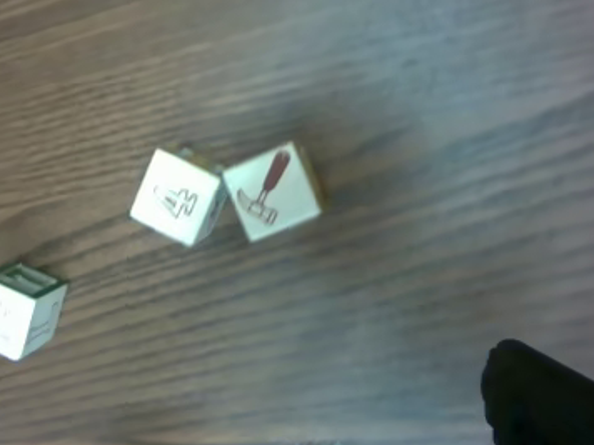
Query: If we only count the gripper's forward direction, how far is the number cube at pixel (181, 195) from the fingertips? Round it. Spell it out.
Result: five inches
Query: How far do the arm's fingertips sit from the hammer cube at pixel (271, 187)? Round it. Spell it out.
Result: five inches
Query: Check: the number cube at pixel (181, 195) lies to the left of the end effector?
Result: yes
